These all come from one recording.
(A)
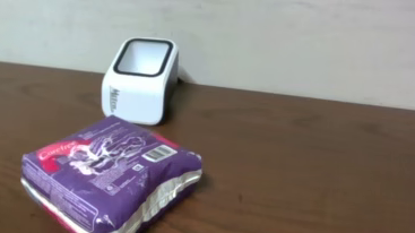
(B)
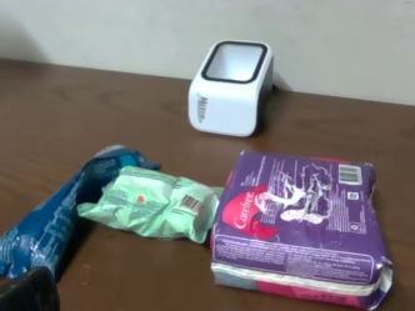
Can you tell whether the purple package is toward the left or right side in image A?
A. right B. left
B
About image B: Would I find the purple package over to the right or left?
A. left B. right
B
